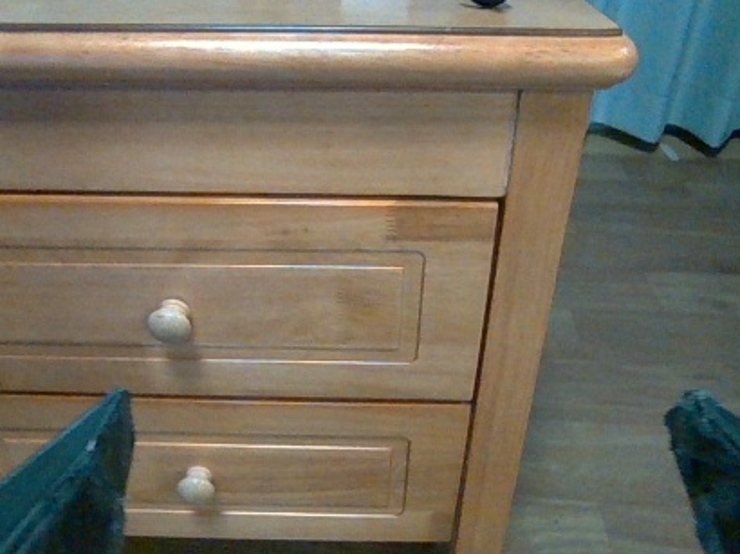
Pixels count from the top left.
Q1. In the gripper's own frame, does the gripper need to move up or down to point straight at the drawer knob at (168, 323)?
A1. down

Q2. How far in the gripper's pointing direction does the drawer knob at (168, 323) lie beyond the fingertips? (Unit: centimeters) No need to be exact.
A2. 27 centimeters

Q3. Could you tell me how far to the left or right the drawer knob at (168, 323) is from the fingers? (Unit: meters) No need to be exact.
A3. left: 0.11 meters

